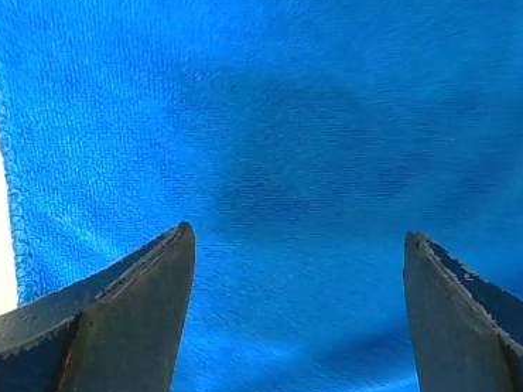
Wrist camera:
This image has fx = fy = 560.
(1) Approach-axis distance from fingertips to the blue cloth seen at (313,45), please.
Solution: Approx. 4.1cm
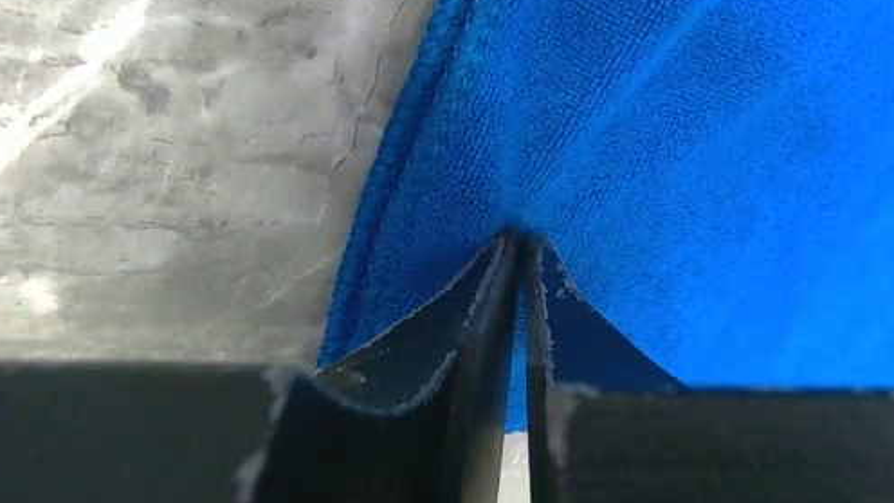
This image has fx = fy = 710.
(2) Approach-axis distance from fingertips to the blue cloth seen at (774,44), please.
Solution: Approx. 3.5cm
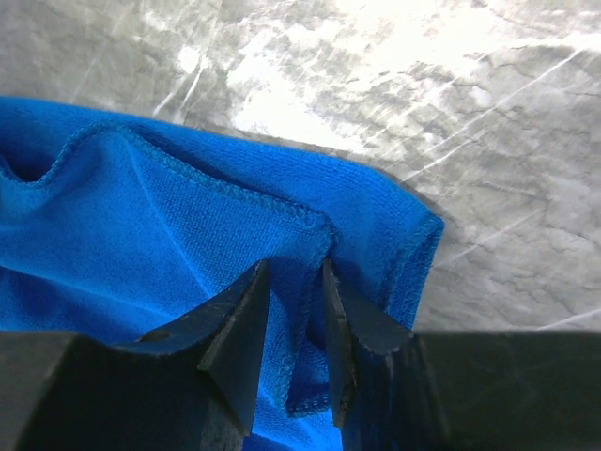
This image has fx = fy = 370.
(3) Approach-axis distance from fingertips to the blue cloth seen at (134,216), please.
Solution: Approx. 3.0cm
